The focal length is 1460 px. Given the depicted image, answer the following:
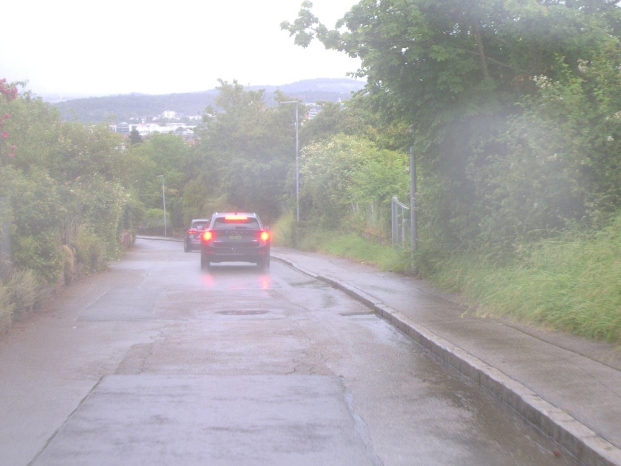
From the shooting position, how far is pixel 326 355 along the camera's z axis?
1474 centimetres

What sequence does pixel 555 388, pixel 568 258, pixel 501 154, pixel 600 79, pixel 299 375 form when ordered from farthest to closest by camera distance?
pixel 501 154 → pixel 600 79 → pixel 568 258 → pixel 299 375 → pixel 555 388

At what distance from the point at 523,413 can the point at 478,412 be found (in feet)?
1.07

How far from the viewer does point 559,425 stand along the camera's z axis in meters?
9.26

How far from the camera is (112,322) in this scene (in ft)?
60.9

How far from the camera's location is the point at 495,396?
11.3 meters

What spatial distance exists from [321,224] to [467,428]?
48.0 meters

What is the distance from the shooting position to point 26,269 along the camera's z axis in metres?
18.7

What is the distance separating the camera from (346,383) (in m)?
12.3

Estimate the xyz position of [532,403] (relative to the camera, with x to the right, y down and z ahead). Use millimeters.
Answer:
(1554, 1184, 10188)

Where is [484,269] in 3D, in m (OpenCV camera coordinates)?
(2.54, 0.52, 21.27)

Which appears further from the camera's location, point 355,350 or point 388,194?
point 388,194

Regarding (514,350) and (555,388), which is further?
(514,350)

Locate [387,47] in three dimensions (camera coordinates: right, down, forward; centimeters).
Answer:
(123, -294, 2321)

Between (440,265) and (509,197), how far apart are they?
3276 mm

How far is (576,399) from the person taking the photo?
33.1 feet

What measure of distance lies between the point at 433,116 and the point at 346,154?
86.7 feet

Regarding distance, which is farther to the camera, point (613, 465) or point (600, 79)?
point (600, 79)

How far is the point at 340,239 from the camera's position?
4858 cm

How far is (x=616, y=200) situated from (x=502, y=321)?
3.97m

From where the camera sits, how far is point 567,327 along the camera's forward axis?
49.7ft

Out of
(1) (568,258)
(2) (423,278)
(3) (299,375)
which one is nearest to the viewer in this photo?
(3) (299,375)

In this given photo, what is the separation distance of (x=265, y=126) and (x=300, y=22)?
56.3 meters
